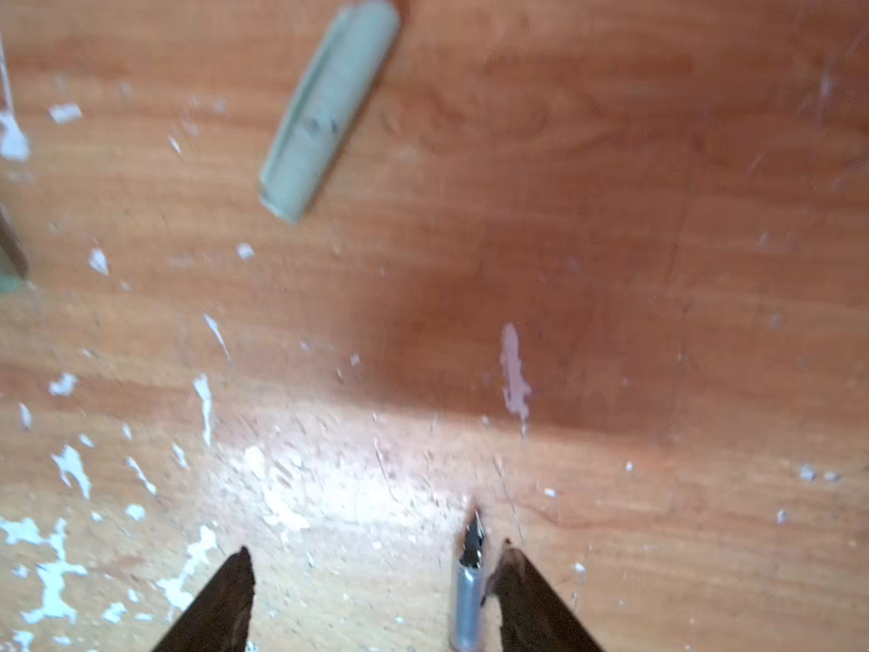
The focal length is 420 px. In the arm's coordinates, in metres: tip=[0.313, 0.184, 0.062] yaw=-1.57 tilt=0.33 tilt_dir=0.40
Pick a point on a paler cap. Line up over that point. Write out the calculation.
Paler cap: at (328, 110)
Spot straight below the gripper: (389, 470)
Error right in the image ≈ -0.016 m
Error up in the image ≈ 0.102 m
Image right, in the arm's axes = (cos(yaw), sin(yaw)) = (cos(-1.57), sin(-1.57)) = (0.001, -1.000)
Image up, in the arm's axes = (-sin(yaw), cos(yaw)) = (1.000, 0.001)
Move = error right × image right + error up × image up = -0.016 × (0.001, -1.000) + 0.102 × (1.000, 0.001) = (0.102, 0.016) m
Goal = tip + move = (0.313, 0.184) + (0.102, 0.016) = (0.415, 0.200) m
Length of the move = √(0.102² + 0.016²) = 0.103 m
Lined up to begin with (within 0.02 m)? 0.103 ≥ 0.02, so no
